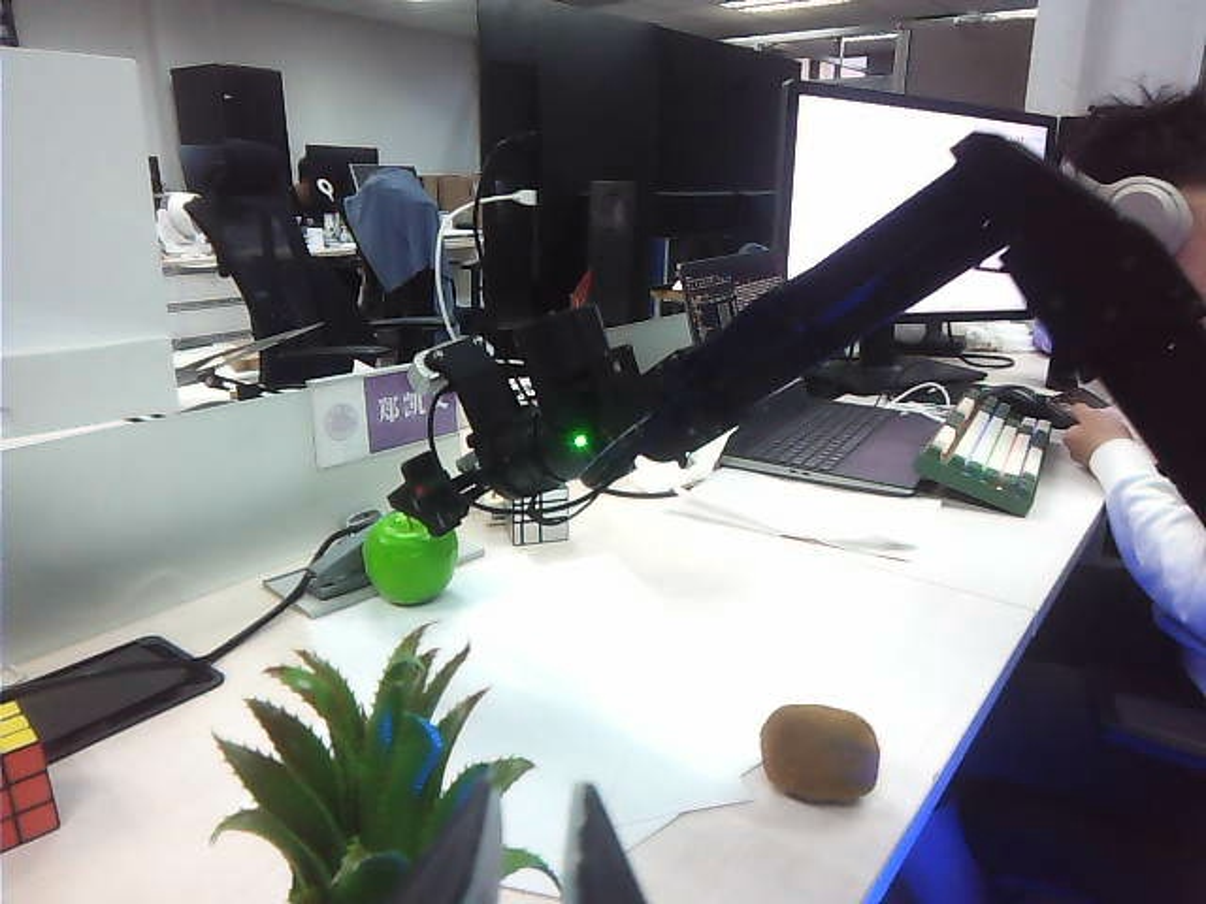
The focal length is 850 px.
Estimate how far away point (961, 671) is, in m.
0.644
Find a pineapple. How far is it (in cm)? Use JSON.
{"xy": [349, 808], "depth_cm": 24.2}
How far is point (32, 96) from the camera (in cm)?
70.9
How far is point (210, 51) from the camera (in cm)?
561.3
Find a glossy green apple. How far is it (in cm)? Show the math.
Location: (407, 564)
Endpoints: (365, 545), (451, 577)
Size in pixels = sqrt((451 - 365)^2 + (577 - 545)^2) = 92 px
True size: about 7.7 cm
Depth = focal length * true size / size in pixels = 850 * 7.7 / 92 = 71.1 cm
